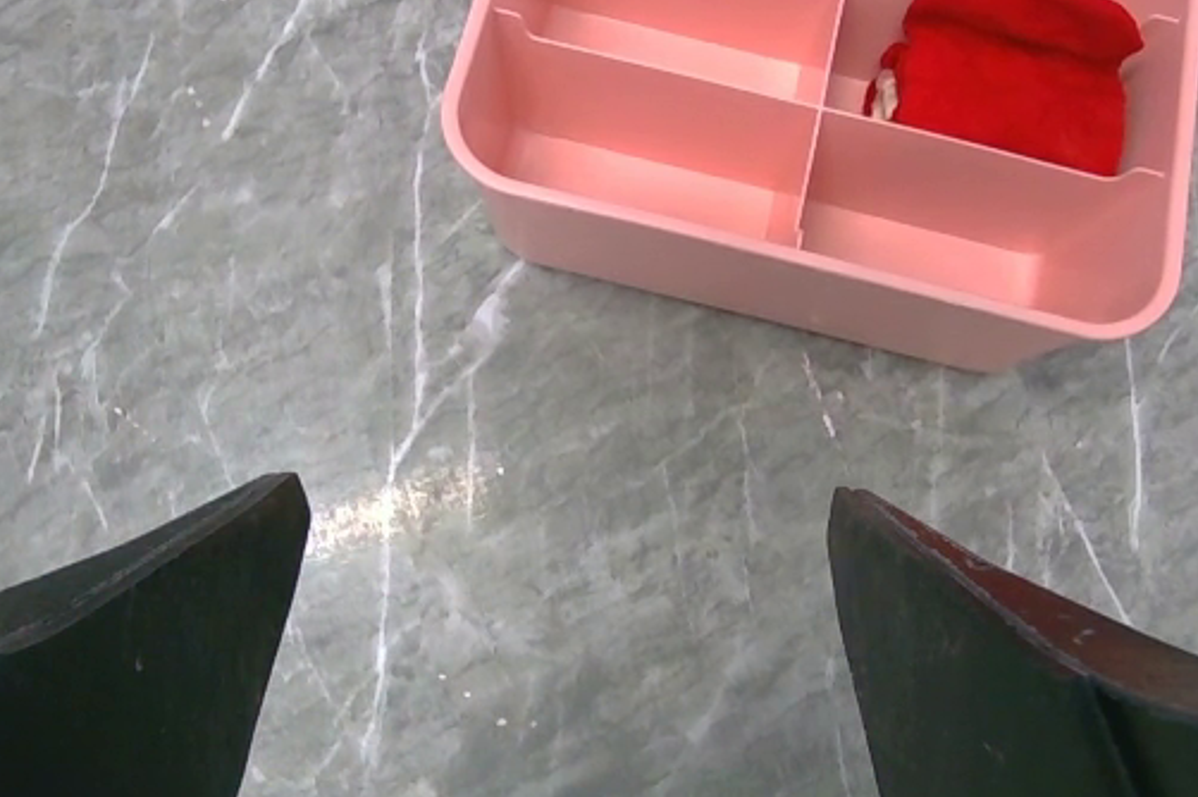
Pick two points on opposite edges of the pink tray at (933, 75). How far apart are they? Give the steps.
Real span ~ 23.8 cm
Opposite edges: (465, 33), (1195, 100)
Span in the image = sqrt((1195 - 465)**2 + (100 - 33)**2) = 733 px
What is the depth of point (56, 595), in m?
0.094
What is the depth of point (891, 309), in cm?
30.8
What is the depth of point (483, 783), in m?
0.323
